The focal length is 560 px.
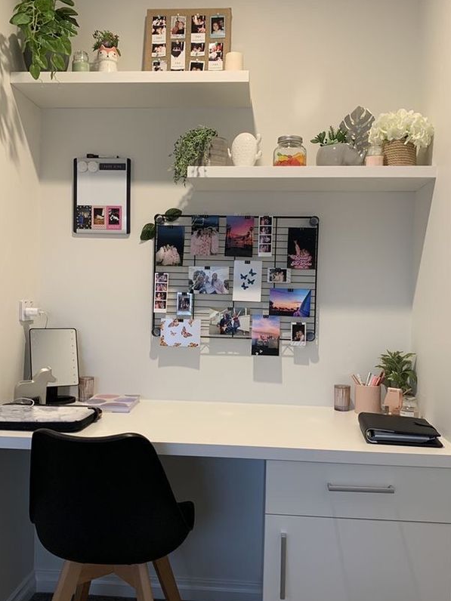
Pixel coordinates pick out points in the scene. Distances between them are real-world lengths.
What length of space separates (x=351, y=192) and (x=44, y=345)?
1.38m

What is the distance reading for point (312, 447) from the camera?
1680mm

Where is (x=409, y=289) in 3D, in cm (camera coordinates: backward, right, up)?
(-224, 74, 4)

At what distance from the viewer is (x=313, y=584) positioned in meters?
1.67

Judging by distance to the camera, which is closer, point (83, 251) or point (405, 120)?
point (405, 120)

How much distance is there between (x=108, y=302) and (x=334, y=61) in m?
1.34

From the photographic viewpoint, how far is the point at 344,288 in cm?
226

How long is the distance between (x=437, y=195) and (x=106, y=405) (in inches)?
56.3

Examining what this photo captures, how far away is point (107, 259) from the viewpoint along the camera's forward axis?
2.34m

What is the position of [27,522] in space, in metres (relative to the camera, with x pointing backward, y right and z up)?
(-2.32, -0.83, -0.94)

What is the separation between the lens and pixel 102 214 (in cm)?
233

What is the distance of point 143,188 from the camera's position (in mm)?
2322

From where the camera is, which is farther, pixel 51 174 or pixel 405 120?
pixel 51 174

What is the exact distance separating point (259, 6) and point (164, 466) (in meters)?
1.93

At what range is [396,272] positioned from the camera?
224 cm

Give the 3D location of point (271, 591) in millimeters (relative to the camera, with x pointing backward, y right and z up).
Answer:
(-1680, 141, -892)

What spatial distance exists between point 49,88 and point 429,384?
5.78ft

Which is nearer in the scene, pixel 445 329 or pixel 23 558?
pixel 445 329

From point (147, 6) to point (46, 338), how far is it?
4.64 ft

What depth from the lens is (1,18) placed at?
6.53 feet

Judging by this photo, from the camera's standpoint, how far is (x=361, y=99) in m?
2.25
